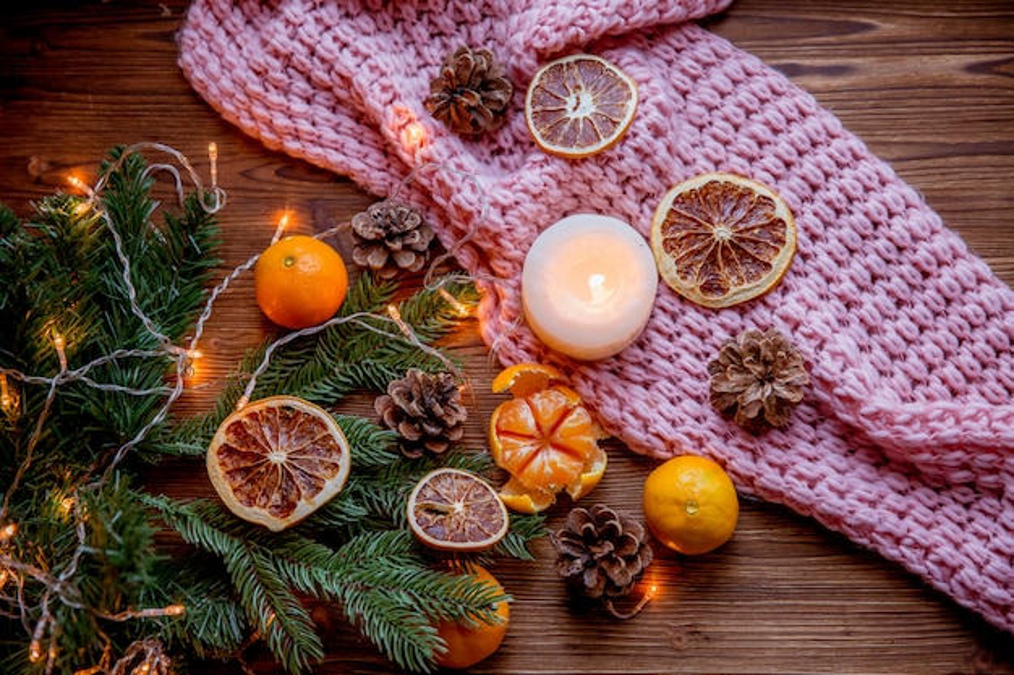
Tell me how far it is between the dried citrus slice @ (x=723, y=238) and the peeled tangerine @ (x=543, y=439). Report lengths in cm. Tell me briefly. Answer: About 14.2 cm apart.
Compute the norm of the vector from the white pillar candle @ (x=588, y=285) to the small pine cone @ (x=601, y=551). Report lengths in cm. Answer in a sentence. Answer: My estimate is 13.6 cm.
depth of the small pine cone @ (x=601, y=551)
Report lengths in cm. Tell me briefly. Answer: 70.6 cm.
